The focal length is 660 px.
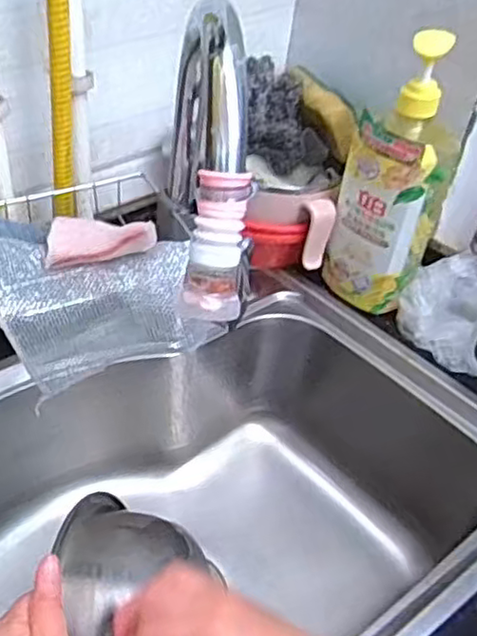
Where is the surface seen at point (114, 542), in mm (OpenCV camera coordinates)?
(-98, 178, 498)

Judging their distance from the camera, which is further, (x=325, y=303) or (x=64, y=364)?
(x=325, y=303)

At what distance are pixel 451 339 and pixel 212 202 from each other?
1.361ft

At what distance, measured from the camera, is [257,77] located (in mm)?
747

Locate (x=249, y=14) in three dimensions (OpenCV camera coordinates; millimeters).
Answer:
(7, -325, 753)

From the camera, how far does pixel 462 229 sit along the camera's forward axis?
82.5cm

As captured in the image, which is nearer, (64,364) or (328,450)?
(64,364)

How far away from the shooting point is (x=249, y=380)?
2.533ft

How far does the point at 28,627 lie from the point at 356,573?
38.2 centimetres

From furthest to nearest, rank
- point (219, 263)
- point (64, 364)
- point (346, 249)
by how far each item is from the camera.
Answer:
point (346, 249) > point (64, 364) > point (219, 263)

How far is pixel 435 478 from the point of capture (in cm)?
67.5

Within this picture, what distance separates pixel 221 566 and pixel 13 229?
415mm

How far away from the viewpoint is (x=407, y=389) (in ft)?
2.216

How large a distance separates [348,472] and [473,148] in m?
0.366

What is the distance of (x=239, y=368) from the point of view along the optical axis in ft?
2.497

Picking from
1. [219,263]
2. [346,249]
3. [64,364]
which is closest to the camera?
[219,263]

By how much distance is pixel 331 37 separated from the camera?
2.593ft

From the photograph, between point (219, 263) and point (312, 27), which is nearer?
point (219, 263)

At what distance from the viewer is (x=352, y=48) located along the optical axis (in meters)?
0.780

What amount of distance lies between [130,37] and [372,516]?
55.3 centimetres

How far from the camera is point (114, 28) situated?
644mm

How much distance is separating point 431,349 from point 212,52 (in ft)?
1.412

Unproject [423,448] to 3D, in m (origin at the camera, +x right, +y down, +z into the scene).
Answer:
(0.181, 0.133, 0.677)
